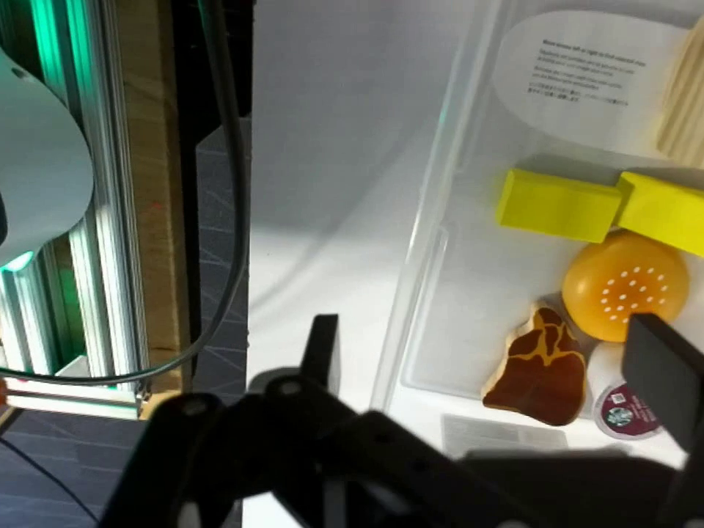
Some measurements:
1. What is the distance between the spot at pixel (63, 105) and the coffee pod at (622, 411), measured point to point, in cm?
roughly 42.6 centimetres
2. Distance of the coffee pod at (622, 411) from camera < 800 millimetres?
Yes.
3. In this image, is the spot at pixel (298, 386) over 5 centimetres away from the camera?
Yes.
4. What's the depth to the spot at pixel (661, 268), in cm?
Depth: 29.2 centimetres.
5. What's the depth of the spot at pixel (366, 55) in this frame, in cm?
I'd estimate 26.6 centimetres.
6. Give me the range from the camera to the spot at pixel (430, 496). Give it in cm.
Somewhere near 7.6 centimetres.
